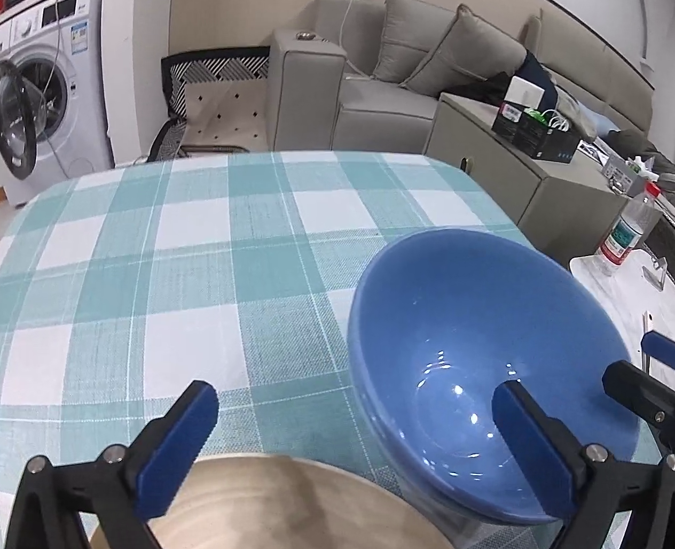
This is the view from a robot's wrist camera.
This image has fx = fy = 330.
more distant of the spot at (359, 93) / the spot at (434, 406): spot at (359, 93)
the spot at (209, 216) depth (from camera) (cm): 32.1
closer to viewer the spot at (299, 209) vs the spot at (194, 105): spot at (299, 209)
